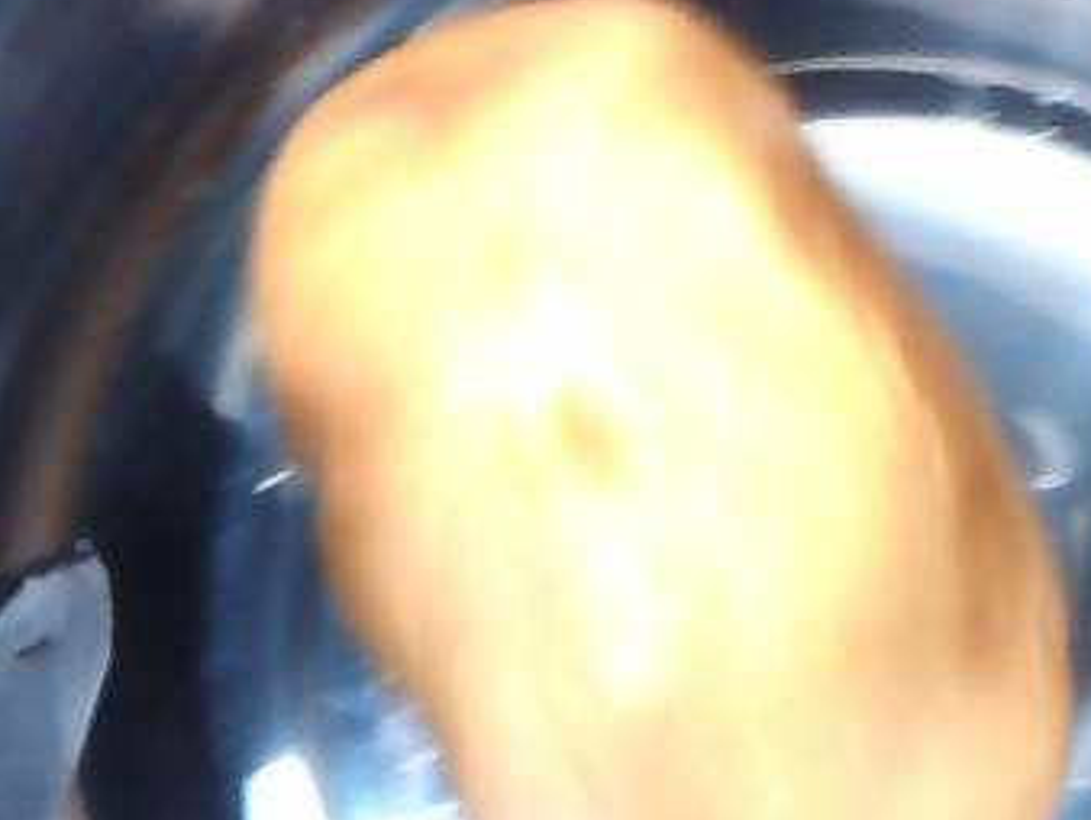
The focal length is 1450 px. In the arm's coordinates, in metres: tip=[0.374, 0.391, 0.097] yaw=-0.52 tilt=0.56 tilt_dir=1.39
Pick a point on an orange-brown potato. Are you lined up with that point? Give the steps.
Orange-brown potato: pixel (647, 508)
Where the gripper would land: (637, 586)
Offset right in the image ≈ 0.010 m
Offset up in the image ≈ 0.006 m
Image right, in the arm's axes = (cos(yaw), sin(yaw)) = (cos(-0.52), sin(-0.52)) = (0.868, -0.497)
Image up, in the arm's axes = (-sin(yaw), cos(yaw)) = (0.497, 0.868)
Move = offset right * image right + offset up * image up = 0.010 * (0.868, -0.497) + 0.006 * (0.497, 0.868) = (0.012, 0.000) m
New position = tip + move = (0.374, 0.391) + (0.012, 0.000) = (0.386, 0.391) m
Length of the move = sqrt(0.012^2 + 0.000^2) = 0.012 m
Lined up (within 0.02 m)? 0.012 < 0.02, so yes
